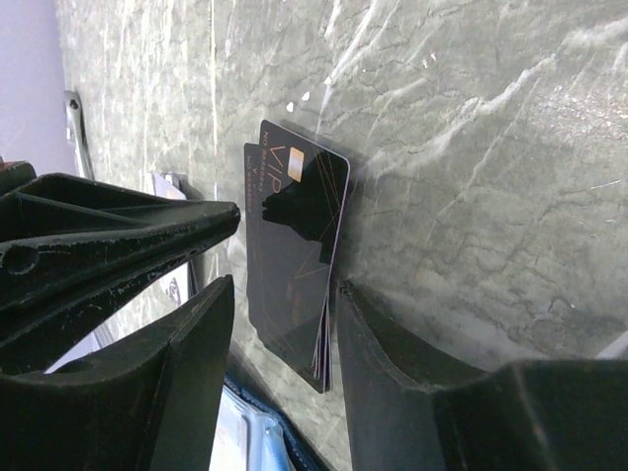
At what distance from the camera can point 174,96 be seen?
25.9 cm

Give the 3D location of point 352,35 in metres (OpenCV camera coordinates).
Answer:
(0.012, -0.061, 0.131)

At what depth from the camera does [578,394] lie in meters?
0.032

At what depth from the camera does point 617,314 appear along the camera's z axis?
86 mm

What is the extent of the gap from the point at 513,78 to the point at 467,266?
46mm

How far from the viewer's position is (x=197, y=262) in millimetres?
273

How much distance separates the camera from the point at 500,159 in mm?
100

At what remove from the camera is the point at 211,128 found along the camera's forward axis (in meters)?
0.224

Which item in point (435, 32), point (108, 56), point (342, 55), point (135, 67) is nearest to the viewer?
point (435, 32)

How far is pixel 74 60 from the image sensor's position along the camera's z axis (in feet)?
1.641

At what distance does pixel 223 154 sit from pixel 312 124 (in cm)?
7.8

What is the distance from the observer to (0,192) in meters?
0.155

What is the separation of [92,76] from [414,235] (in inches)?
17.46

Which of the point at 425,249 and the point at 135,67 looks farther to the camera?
the point at 135,67

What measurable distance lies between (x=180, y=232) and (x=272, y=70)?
7.3 centimetres

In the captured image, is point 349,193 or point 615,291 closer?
point 615,291

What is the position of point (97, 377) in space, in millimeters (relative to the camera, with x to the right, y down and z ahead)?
(-31, 20, 61)

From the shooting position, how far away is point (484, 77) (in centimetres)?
10.0

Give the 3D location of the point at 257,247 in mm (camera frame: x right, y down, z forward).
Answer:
(-26, 6, 193)

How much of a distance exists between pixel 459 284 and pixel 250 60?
0.127 m

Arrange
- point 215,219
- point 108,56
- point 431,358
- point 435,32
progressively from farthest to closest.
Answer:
point 108,56
point 215,219
point 435,32
point 431,358

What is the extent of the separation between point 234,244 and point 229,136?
0.056m

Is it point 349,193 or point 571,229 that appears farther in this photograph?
point 349,193
